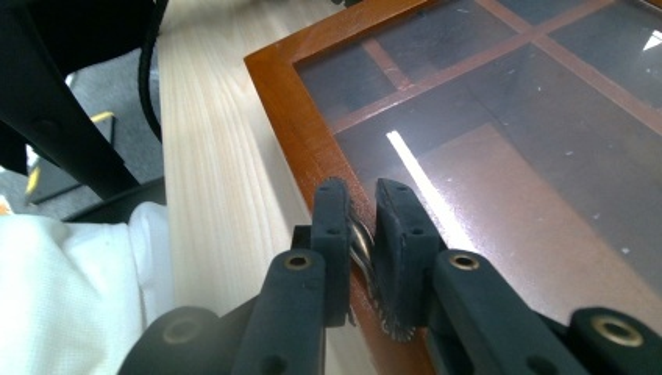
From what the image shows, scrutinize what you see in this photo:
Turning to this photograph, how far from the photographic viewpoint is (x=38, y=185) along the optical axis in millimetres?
1211

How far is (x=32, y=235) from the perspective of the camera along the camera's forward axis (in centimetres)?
27.0

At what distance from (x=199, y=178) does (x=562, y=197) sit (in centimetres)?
21.1

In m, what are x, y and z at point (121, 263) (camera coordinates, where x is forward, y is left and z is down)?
(0.282, 0.175, 0.064)

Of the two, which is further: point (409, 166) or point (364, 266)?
point (409, 166)

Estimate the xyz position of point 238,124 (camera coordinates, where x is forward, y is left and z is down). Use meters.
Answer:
(0.246, 0.067, -0.046)

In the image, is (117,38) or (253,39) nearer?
(253,39)

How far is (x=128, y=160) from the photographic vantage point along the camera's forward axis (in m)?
1.210

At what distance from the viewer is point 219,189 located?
0.220 meters

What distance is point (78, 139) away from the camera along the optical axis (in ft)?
1.244

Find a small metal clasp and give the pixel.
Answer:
(359, 241)

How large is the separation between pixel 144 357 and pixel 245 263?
0.140 meters

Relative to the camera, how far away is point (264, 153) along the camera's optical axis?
22.6cm

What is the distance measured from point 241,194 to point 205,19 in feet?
0.700

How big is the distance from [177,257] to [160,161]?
110.0cm

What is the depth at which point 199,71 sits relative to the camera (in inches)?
11.38

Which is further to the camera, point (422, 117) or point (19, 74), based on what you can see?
point (19, 74)

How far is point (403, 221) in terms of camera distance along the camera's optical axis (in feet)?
0.273
